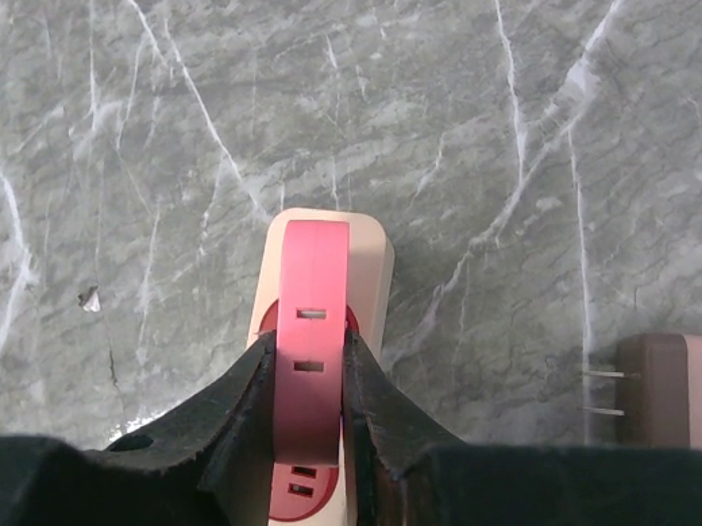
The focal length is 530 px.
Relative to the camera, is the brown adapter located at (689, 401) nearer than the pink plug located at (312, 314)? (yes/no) no
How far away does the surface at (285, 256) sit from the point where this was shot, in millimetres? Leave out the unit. 131
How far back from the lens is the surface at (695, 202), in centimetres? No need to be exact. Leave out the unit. 21
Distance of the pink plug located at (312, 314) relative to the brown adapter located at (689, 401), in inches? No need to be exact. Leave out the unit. 5
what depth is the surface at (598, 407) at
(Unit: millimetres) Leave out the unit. 195
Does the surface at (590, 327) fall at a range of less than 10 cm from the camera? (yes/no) no
